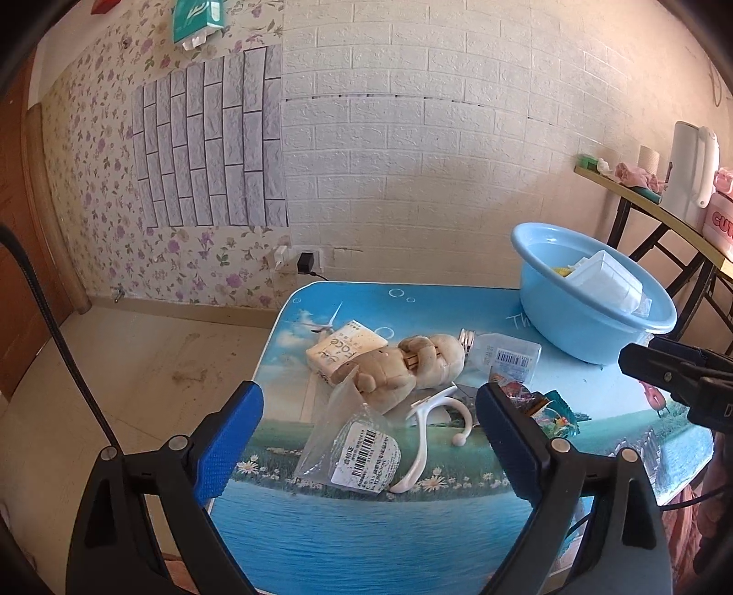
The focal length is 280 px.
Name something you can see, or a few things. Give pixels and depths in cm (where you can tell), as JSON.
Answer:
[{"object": "white plastic hook", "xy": [422, 435], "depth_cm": 18.7}, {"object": "side table", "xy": [660, 206]}, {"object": "clear bottle", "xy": [504, 353]}, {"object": "clear labelled bag", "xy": [362, 446]}, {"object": "tissue pack", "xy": [344, 350], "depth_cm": 24.5}, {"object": "beige plush toy", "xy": [403, 369], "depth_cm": 20.1}]

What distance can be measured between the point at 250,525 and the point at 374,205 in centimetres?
79.0

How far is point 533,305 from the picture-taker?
28.7cm

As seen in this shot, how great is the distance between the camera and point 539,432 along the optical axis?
7.1cm

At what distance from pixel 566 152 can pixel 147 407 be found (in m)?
1.631

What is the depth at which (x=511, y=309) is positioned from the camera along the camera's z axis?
0.338m

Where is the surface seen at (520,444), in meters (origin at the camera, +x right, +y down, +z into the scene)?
(0.047, 0.043, 0.070)

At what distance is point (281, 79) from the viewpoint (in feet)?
1.842

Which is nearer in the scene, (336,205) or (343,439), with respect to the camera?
(343,439)

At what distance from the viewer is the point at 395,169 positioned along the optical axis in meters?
0.713

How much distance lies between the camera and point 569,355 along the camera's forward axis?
26.4 centimetres

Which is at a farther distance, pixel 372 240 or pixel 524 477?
pixel 372 240

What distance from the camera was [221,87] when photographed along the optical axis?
561 millimetres

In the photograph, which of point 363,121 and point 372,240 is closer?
point 363,121

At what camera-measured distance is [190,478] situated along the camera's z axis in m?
0.054

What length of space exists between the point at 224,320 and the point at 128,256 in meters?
0.611

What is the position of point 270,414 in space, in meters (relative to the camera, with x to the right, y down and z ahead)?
(-0.081, 0.091, 0.213)

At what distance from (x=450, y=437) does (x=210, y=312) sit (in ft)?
3.822
